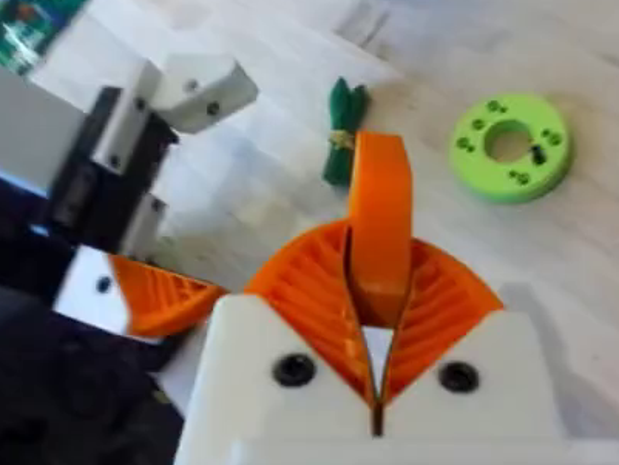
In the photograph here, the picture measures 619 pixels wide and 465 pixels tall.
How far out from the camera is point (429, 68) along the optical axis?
499mm

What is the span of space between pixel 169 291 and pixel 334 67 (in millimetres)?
317

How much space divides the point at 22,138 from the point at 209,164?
24.8 centimetres

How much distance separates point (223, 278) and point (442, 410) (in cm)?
41.5

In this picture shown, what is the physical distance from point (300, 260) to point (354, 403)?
0.06 m

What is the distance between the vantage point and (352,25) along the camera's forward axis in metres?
0.56

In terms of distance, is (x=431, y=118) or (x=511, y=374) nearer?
(x=511, y=374)

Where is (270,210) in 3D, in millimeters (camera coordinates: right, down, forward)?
(-35, -20, 526)

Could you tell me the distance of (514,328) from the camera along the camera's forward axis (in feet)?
0.48

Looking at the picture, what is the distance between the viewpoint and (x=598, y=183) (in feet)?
1.30

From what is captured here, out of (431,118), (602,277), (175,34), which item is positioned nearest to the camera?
(602,277)

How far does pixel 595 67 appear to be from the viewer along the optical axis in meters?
0.43

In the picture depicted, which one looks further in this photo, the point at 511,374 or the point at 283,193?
the point at 283,193

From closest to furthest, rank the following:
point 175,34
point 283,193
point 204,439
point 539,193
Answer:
point 204,439 < point 539,193 < point 283,193 < point 175,34

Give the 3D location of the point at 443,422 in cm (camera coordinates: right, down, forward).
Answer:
(3.0, 4.2, 12.3)

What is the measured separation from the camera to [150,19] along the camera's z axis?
0.70 meters

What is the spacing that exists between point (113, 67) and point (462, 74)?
43.3cm

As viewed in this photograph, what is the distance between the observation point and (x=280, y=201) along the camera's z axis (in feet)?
1.72

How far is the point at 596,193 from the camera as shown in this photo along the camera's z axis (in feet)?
1.29

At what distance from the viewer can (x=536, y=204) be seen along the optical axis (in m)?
0.41

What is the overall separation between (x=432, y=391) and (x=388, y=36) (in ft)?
1.52

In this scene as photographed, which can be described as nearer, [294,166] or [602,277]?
[602,277]

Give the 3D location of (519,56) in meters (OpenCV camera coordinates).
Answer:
(0.177, -0.149, 0.463)
